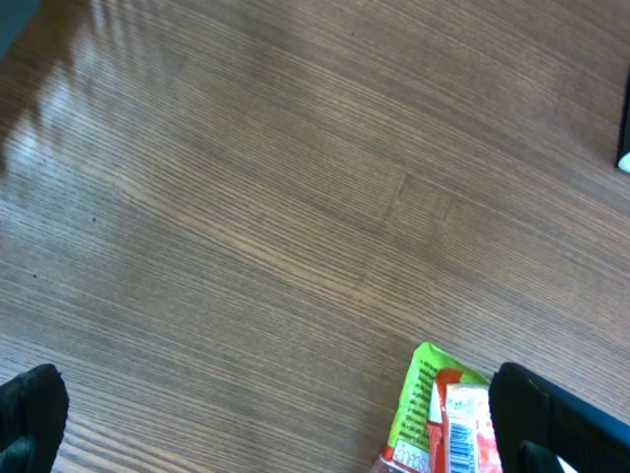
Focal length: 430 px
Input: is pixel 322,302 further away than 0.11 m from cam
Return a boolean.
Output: true
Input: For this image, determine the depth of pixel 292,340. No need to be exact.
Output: ~0.27 m
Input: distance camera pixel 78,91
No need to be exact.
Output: ~0.25 m
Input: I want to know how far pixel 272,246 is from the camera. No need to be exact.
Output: ~0.27 m
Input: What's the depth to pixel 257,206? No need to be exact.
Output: ~0.27 m
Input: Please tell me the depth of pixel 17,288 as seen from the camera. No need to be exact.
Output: ~0.23 m
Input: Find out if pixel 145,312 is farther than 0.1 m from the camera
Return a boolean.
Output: true
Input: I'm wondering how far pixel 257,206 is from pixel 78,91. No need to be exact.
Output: ~0.13 m
